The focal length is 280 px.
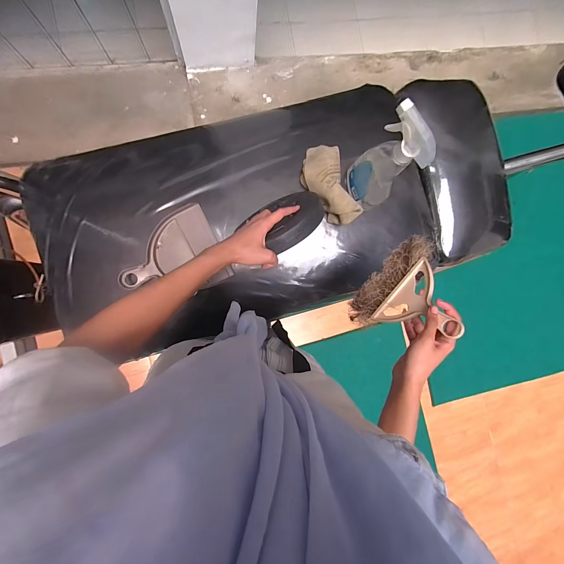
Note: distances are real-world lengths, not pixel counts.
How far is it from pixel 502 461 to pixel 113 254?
1992 millimetres

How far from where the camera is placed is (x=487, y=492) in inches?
57.20

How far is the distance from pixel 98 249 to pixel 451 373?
1.984 meters

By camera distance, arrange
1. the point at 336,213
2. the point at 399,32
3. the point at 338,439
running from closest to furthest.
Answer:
the point at 338,439 → the point at 336,213 → the point at 399,32

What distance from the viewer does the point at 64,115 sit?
1112 mm

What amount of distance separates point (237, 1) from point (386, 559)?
147.6cm

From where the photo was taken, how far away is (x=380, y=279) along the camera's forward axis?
0.488 metres

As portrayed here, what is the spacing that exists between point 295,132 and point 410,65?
1.146m

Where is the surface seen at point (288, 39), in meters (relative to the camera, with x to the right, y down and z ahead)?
(0.033, -1.333, 1.542)

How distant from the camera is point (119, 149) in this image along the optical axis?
23.21 inches

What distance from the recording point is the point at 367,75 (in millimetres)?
1248

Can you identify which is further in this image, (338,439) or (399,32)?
(399,32)

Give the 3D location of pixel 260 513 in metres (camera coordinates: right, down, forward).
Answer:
(-0.010, 0.102, 0.123)

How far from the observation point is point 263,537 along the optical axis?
0.379ft

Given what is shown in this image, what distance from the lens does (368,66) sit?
4.101 ft

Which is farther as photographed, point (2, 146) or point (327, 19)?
point (327, 19)

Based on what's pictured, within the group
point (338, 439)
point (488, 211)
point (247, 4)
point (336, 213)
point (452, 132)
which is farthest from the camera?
point (247, 4)

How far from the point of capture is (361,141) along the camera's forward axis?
1.874 ft

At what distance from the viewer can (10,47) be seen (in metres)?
1.051

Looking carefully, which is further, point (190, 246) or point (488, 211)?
point (488, 211)

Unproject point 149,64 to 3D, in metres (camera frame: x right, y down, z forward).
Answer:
(-0.539, -0.886, 1.143)

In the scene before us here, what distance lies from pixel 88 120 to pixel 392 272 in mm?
1331

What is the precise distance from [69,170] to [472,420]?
6.187 feet
